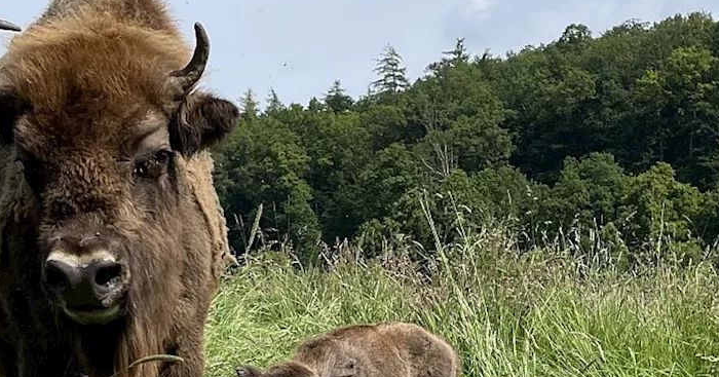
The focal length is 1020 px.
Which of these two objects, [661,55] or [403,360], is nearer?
[403,360]

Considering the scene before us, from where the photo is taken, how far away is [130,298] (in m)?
3.95

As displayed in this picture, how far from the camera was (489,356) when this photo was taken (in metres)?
5.82

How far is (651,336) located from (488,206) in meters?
4.74

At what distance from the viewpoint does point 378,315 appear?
7219 millimetres

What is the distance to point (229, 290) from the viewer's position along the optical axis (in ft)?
28.8

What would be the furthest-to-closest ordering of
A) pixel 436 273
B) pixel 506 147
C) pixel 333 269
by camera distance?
1. pixel 506 147
2. pixel 333 269
3. pixel 436 273

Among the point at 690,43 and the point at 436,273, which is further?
the point at 690,43

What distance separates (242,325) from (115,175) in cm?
374

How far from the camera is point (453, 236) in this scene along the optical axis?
8.23 metres

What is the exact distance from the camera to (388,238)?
11.0 metres

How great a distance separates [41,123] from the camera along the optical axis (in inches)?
158

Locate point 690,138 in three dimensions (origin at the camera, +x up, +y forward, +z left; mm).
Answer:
(3199, 65841, -21153)

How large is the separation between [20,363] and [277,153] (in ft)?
86.9

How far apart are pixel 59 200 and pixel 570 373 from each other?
3.28 meters

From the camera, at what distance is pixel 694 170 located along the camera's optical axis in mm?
61616

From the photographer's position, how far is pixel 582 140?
6669 centimetres

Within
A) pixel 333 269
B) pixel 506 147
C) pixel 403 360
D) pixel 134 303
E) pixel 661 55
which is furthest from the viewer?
pixel 661 55

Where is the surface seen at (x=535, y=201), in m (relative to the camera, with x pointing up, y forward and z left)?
(-0.21, 16.21, -2.79)

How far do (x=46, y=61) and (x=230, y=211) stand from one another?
7.87m

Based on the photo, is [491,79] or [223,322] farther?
[491,79]

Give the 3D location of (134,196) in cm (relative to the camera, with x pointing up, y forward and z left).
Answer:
(-3, 408, 91)

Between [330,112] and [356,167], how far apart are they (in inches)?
550
